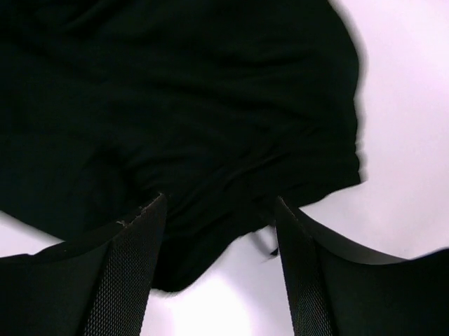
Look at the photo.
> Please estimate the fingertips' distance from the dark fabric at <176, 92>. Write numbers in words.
eighteen centimetres
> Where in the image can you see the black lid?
no black lid in view
